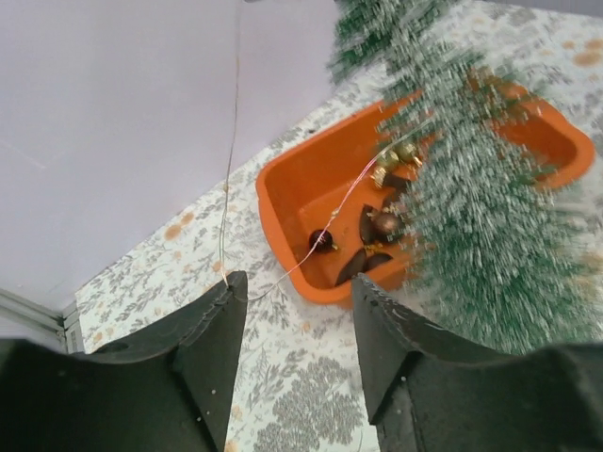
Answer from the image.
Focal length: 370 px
How far do the fingertips need to slide left or right to match up with the tree at 499,268? I need it in cm. Tell me briefly.
Answer:
I'd say 11.3 cm right.
How far do the fingertips need to slide left or right to match up with the small dark bauble at 325,245? I need it in cm. Tell me briefly.
Answer:
I'd say 3.4 cm right.
Ignoring left-right and up-down, how far ahead of the fingers along the tool axis is the tree at 499,268? I need it in cm. Tell me briefly.
Answer:
Looks like 3.6 cm.
how much further forward from fingertips to the small dark bauble at 325,245
I need it in cm. Tell me briefly.
Answer:
Approximately 26.0 cm.
